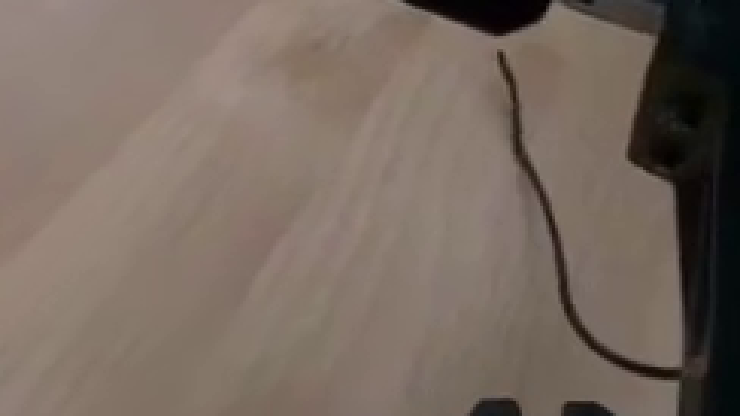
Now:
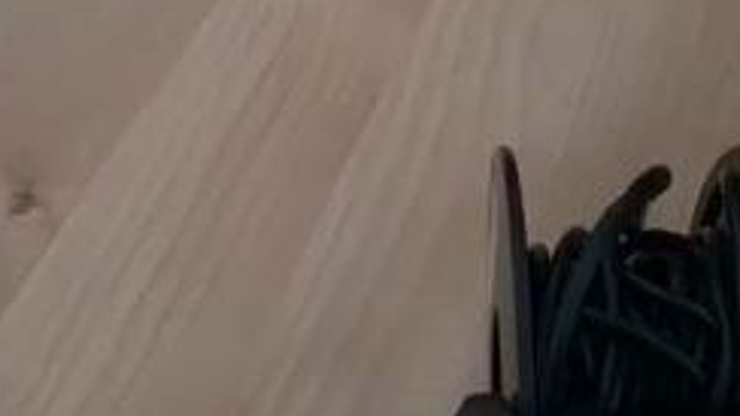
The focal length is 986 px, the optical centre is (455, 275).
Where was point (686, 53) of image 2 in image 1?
[598, 185]
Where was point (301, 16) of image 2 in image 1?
[239, 124]
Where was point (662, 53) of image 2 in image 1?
[575, 183]
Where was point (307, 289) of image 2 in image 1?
[223, 365]
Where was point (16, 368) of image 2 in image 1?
out of view
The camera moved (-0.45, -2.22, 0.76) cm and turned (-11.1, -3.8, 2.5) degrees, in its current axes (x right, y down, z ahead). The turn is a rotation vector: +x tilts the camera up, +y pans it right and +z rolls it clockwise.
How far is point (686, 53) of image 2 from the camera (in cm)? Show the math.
In image 1: (598, 185)
Lens distortion: small
Corrected for the turn = (598, 185) rotated by (11.1, 3.8, -2.5) degrees = (664, -24)
Parallax in y = -24 - 53 = -77 px
Pixels from centre = -24 - 275 = -299 px
Depth = (focal length * move down - pixels from centre * move ahead) / parallax = (986 * (-2.22) - (-299) * 0.76) / (-77) = (-2188.92 - (-227.24)) / (-77) = -1961.68 / (-77) = 25.5 cm
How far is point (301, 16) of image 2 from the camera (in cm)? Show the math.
In image 1: (239, 124)
Lens distortion: small
Corrected for the turn = (239, 124) rotated by (11.1, 3.8, -2.5) degrees = (287, -68)
Parallax in y = -68 - 16 = -84 px
Pixels from centre = -68 - 275 = -343 px
Depth = (focal length * move down - pixels from centre * move ahead) / parallax = (986 * (-2.22) - (-343) * 0.76) / (-84) = (-2188.92 - (-260.68)) / (-84) = -1928.24 / (-84) = 23.0 cm
